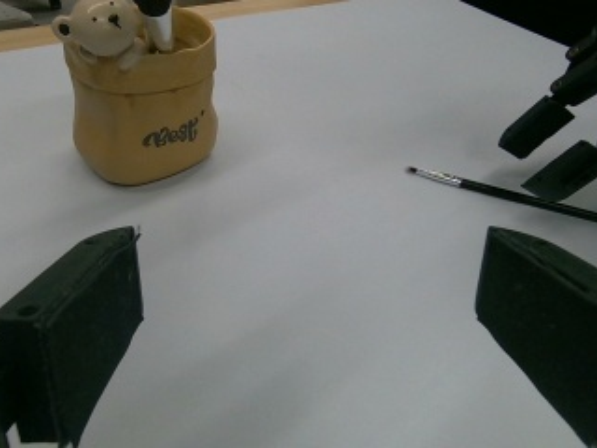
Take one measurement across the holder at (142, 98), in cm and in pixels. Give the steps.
Real size ≈ 7.1 cm
Opposite edges: (75, 93), (211, 93)
Size in pixels = 211 - 75 = 136 px
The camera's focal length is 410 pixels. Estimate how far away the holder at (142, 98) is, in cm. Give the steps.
Distance = focal length · real size / size in pixels = 410 · 7.1 / 136 = 21.4 cm
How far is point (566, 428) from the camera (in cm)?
17.1
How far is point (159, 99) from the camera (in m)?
0.208
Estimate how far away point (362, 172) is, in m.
0.276
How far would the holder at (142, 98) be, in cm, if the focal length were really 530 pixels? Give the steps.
Distance = focal length · real size / size in pixels = 530 · 7.1 / 136 = 27.7 cm
